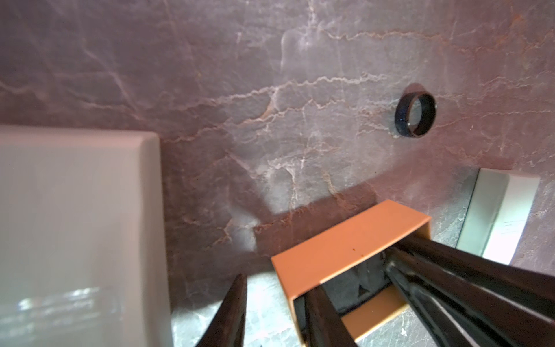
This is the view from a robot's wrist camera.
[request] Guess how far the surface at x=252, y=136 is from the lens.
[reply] 83 millimetres
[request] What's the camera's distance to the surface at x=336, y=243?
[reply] 95 millimetres
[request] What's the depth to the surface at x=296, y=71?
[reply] 84 millimetres
